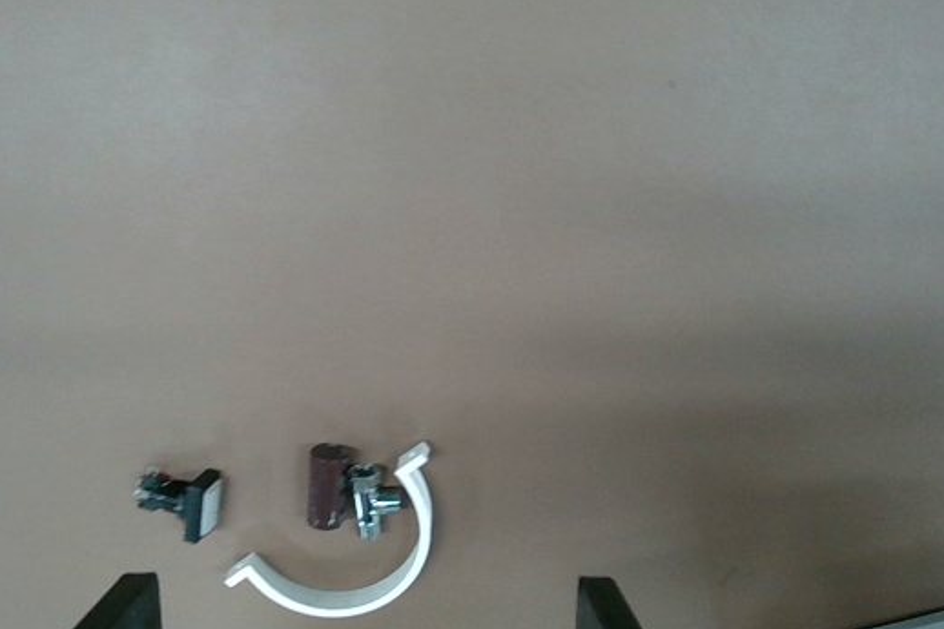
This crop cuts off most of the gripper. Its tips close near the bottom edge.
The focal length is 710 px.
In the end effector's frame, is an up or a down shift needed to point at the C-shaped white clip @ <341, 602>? down
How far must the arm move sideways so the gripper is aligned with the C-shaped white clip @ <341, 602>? left: 48 millimeters
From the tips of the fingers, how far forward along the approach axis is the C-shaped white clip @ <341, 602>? 396 millimeters
